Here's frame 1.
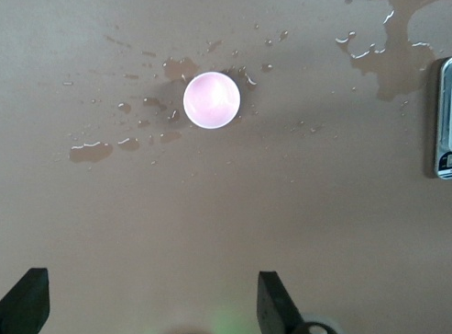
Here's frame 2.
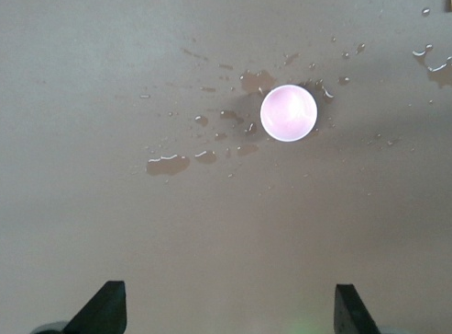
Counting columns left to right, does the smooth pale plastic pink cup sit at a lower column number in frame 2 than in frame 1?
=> no
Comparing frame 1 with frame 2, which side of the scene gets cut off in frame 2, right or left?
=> right
